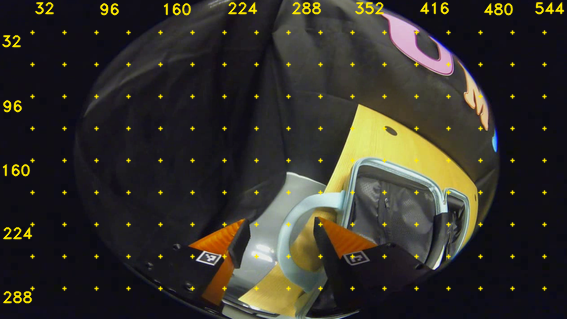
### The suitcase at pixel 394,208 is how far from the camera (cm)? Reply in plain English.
Around 16.4 centimetres.

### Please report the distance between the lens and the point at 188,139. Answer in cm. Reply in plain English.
Estimated at 30.3 centimetres.

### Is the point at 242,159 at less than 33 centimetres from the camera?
no

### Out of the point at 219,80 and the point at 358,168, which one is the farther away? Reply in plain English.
The more distant is the point at 219,80.

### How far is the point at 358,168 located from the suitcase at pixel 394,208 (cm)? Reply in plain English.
~10.0 centimetres

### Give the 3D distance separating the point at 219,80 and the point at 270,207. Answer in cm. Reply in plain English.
The distance is about 72.1 centimetres.

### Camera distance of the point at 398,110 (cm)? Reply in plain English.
I'd estimate 40.0 centimetres.

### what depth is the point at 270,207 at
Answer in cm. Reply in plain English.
Looks like 76.7 centimetres.

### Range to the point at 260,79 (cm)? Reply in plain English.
About 41.8 centimetres from the camera.

